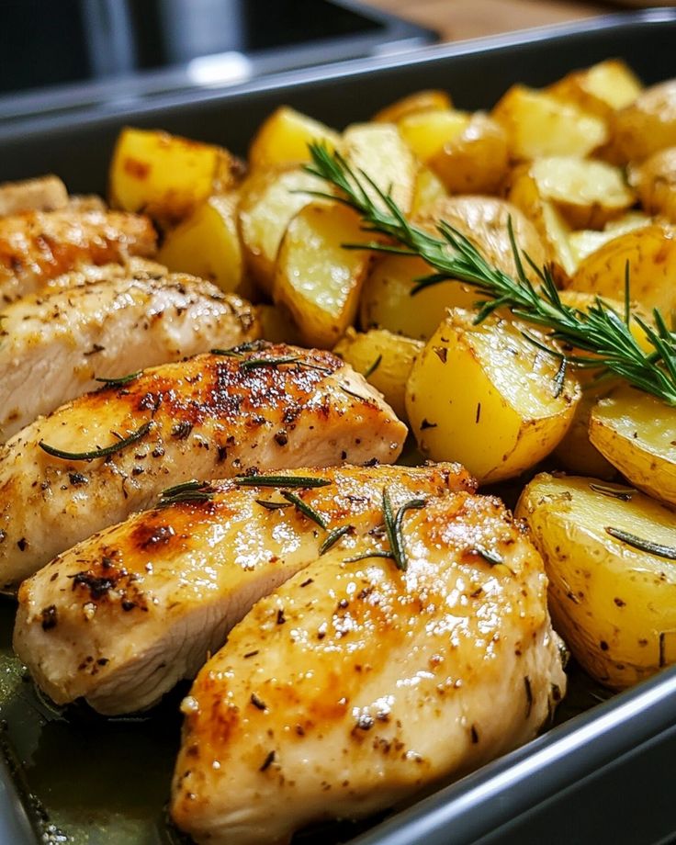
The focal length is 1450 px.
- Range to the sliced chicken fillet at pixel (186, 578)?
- 33.1 centimeters
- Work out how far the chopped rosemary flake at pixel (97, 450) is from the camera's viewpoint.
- 36.3 centimeters
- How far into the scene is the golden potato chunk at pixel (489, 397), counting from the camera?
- 38.0 centimeters
